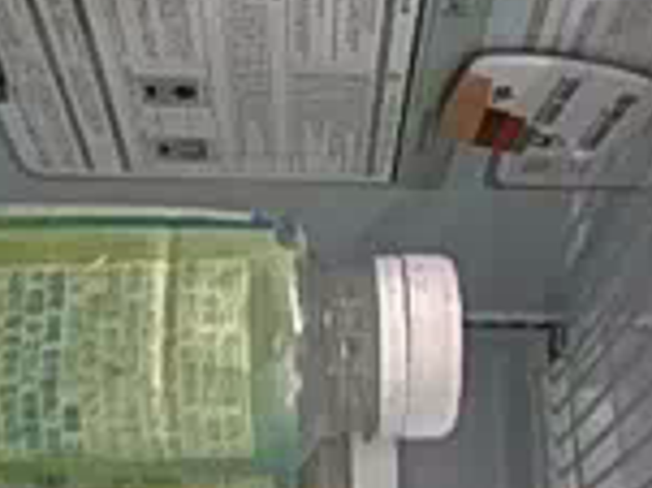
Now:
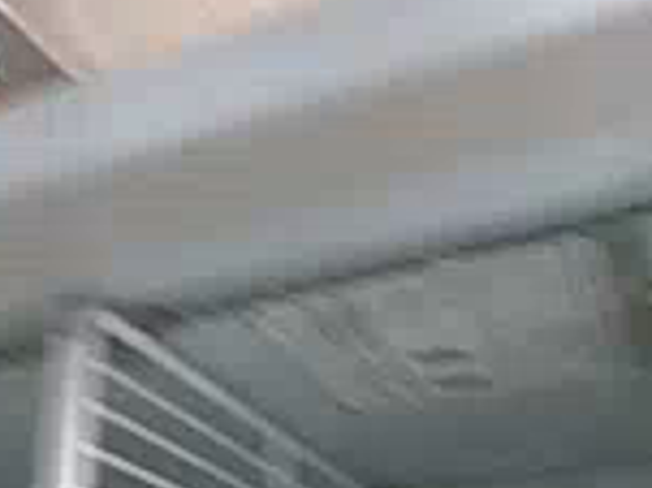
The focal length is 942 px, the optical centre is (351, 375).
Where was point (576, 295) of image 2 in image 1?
[378, 26]
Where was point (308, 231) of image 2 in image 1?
out of view
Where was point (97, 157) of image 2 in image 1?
out of view
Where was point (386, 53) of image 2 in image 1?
out of view
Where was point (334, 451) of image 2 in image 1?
out of view
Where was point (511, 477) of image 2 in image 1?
hidden
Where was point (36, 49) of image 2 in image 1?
out of view
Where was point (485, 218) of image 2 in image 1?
out of view
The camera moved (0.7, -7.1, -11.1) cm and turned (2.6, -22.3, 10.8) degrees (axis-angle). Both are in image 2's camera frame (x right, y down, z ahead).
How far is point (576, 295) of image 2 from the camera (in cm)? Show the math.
Match in image 1: (378, 26)
Lens distortion: small
With the camera's turn undone = (378, 26) rotated by (-2.6, 22.3, -10.8) degrees = (693, 14)
Disparity in y = 14 - 295 = -281 px
Pixels from centre = 14 - 375 = -361 px
Depth = (focal length * move down - pixels from centre * move ahead) / disparity = (942 * (-7.1) - (-361) * (-11.1)) / (-281) = (-6688.2 - 4007.1) / (-281) = -10695.3 / (-281) = 38.1 cm
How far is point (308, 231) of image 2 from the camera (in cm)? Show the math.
Match in image 1: out of view, so can't triangulate
Estimated depth: about 32.8 cm
